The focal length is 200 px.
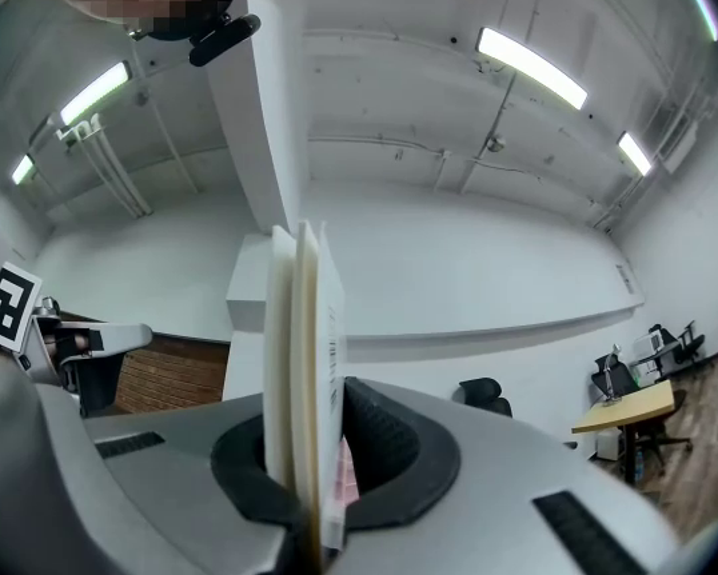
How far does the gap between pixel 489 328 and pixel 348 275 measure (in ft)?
3.621

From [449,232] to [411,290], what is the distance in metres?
0.785

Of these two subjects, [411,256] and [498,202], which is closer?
[411,256]

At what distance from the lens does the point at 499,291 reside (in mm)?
1520

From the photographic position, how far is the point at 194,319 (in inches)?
46.28

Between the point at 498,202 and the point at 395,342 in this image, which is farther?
the point at 498,202

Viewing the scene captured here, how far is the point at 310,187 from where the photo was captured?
191.6 cm

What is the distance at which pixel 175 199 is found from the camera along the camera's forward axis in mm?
1768

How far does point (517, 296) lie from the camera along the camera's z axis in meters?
1.513

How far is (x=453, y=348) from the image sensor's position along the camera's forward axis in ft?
4.624

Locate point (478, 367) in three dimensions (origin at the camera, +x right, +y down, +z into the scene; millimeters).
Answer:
(895, 598, 1353)

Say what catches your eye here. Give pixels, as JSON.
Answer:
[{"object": "notebook", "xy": [300, 339]}]

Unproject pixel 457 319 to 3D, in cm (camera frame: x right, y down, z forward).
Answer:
(69.4, 22.8, 135.8)

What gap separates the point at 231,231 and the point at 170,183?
1334 millimetres

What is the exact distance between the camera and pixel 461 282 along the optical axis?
1.520 meters

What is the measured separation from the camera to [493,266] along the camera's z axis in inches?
64.70

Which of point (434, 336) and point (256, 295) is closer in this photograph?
point (256, 295)

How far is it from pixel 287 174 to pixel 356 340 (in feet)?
3.995
